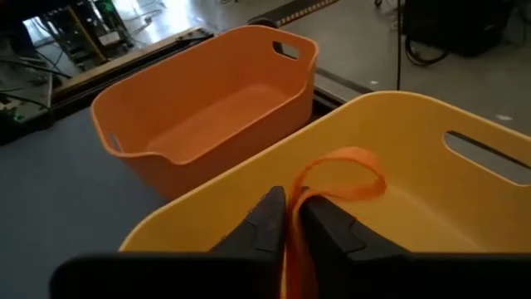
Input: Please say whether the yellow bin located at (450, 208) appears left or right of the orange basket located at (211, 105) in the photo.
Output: right
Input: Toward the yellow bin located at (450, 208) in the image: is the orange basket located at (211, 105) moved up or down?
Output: down
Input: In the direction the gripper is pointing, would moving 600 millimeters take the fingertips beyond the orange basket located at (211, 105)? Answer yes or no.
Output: Yes.
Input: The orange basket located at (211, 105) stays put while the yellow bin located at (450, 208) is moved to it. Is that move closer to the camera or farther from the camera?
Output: farther
